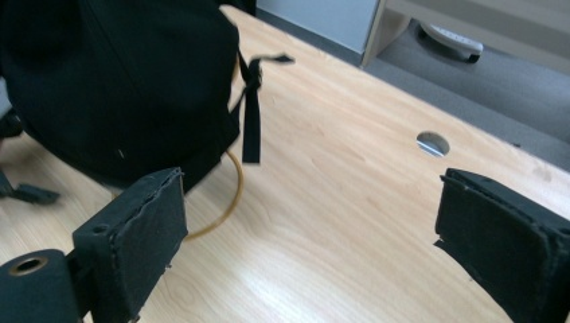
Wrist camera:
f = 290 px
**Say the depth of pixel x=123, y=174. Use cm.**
It's about 19.4 cm away.

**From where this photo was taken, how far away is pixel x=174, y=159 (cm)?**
Maybe 20.0 cm.

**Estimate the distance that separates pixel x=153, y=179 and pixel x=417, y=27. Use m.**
approx 2.277 m

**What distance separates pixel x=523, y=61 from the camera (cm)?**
The depth is 177.6 cm.

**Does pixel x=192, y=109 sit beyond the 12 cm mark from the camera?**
Yes.

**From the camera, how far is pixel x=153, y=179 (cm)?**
Approximately 8.3 cm.

